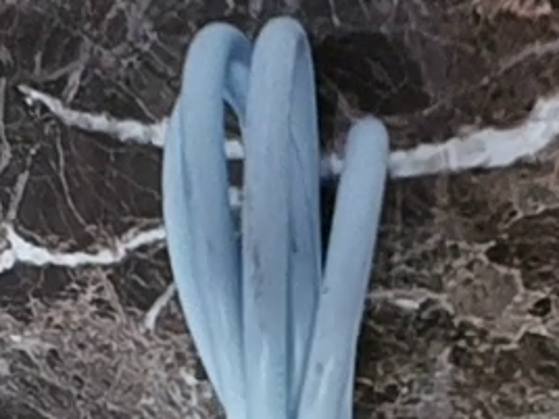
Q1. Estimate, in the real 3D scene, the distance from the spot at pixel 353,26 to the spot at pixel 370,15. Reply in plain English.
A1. As the crow flies, the spot at pixel 353,26 to the spot at pixel 370,15 is 0.4 centimetres.

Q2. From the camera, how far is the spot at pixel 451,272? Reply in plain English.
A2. The z-distance from the camera to the spot at pixel 451,272 is 14.5 centimetres.

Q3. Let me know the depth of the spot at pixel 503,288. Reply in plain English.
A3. From the look of it, the spot at pixel 503,288 is 14.1 centimetres from the camera.

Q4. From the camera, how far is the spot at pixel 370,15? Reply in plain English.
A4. The scene depth at the spot at pixel 370,15 is 14.4 centimetres.

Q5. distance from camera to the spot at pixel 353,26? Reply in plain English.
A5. The scene depth at the spot at pixel 353,26 is 14.6 centimetres.

